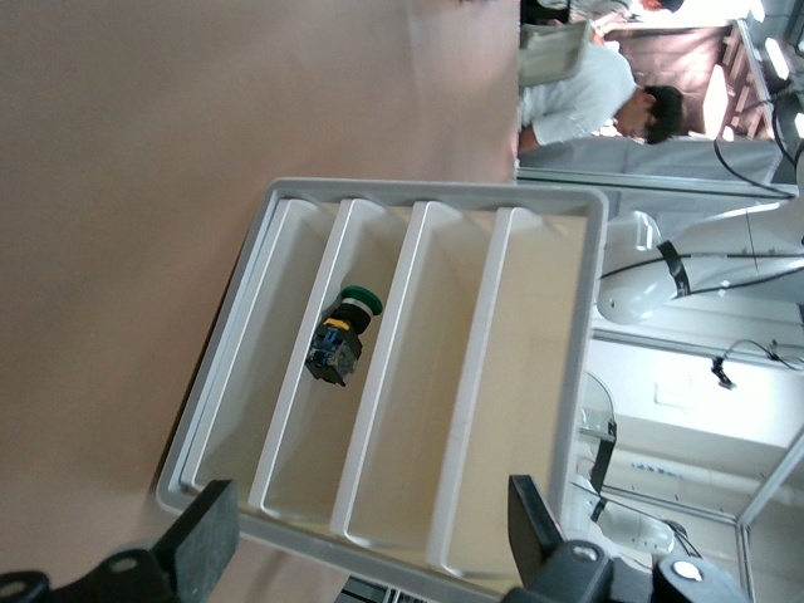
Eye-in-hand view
What's the spacing between the jaw tips and the green-capped button @ (x=342, y=334)? No need to be exact.
Distance is 223 millimetres.
